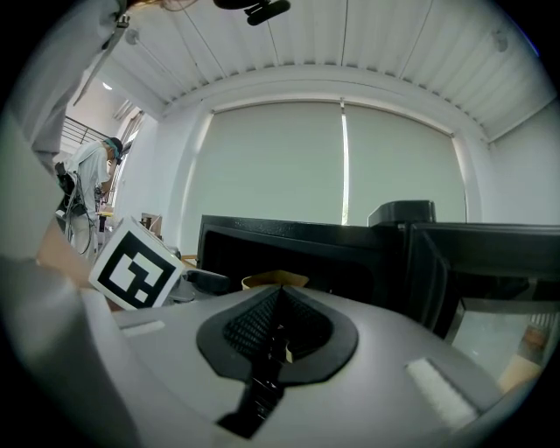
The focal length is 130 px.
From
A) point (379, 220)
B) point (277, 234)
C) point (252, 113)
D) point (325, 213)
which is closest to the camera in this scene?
point (379, 220)

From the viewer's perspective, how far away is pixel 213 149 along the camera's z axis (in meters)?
1.376

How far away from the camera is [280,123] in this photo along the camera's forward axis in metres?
1.241

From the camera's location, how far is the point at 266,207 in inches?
46.39

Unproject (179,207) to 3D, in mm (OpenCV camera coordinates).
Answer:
(-1191, -160, 1331)

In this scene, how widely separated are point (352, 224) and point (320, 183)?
44.4cm

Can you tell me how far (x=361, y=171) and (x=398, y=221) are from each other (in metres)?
1.253

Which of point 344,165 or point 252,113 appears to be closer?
point 344,165

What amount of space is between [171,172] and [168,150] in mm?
415

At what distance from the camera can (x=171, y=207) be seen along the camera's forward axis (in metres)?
1.220

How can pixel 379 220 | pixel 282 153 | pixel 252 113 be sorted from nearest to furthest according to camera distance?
pixel 379 220, pixel 282 153, pixel 252 113

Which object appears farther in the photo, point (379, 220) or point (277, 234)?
point (277, 234)

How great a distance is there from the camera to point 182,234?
1353 mm

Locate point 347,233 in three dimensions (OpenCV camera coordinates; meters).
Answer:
(0.065, 0.011, 0.120)

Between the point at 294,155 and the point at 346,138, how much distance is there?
1.829 ft

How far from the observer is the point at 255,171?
48.51 inches

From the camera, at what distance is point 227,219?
239mm

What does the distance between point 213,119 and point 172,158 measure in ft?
2.562

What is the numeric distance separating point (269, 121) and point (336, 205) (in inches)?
45.89

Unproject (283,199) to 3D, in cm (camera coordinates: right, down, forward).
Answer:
(2.5, -19.8, 115.5)

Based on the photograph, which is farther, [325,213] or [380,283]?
[325,213]

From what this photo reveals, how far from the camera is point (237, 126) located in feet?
4.411

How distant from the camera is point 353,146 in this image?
3.536 ft
